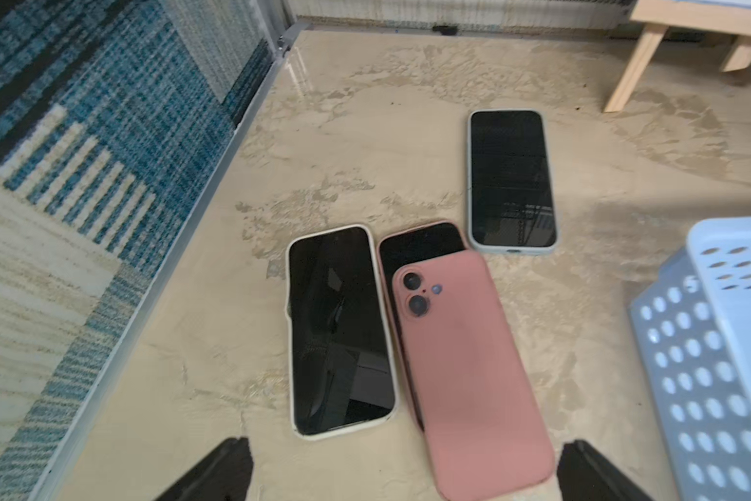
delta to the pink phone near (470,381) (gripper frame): right 4.1 cm, down 7.1 cm, forward 10.0 cm
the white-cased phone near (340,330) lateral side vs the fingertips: left
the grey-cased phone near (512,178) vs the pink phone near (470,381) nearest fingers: the pink phone
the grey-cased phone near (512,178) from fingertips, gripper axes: right 9.1 cm, up 2.6 cm, forward 22.8 cm
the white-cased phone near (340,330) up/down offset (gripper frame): down 6.1 cm
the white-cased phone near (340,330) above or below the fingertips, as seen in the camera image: above
